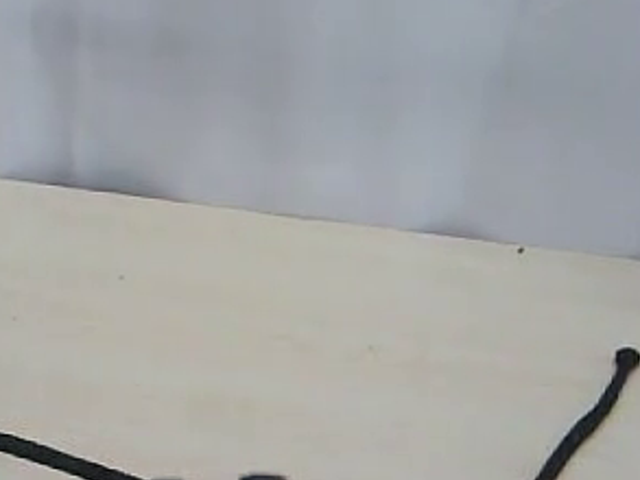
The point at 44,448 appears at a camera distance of 17 inches.
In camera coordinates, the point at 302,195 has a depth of 29 inches.
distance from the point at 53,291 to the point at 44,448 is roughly 7 inches
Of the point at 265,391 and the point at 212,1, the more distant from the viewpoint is the point at 212,1.
